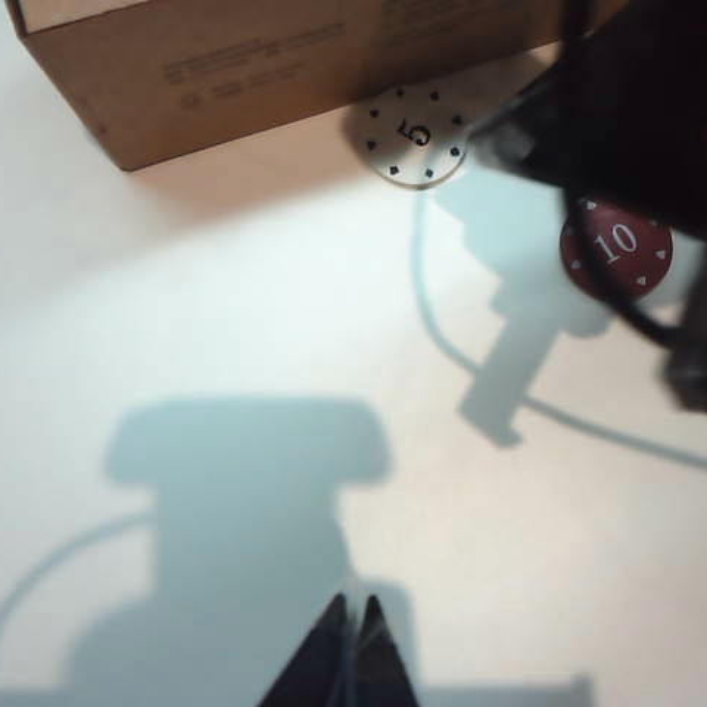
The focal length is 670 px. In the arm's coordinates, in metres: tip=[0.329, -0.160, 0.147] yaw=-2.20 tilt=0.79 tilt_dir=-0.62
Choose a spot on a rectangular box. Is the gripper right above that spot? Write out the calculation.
Rectangular box: at (258, 59)
Going straight down, the gripper lands at: (386, 584)
Gap right in the image: about -0.044 m
Gap up in the image: about 0.156 m
Image right, in the arm's axes = (cos(yaw), sin(yaw)) = (cos(-2.20), sin(-2.20)) = (-0.589, -0.808)
Image up, in the arm's axes = (-sin(yaw), cos(yaw)) = (0.808, -0.589)
Move = gap right * image right + gap up * image up = -0.044 * (-0.589, -0.808) + 0.156 * (0.808, -0.589) = (0.152, -0.056) m
Target = tip + move = (0.329, -0.160) + (0.152, -0.056) = (0.481, -0.216) m
Length of the move = sqrt(0.152^2 + (-0.056)^2) = 0.162 m
Lined up (within 0.02 m)? 0.162 >= 0.02, so no
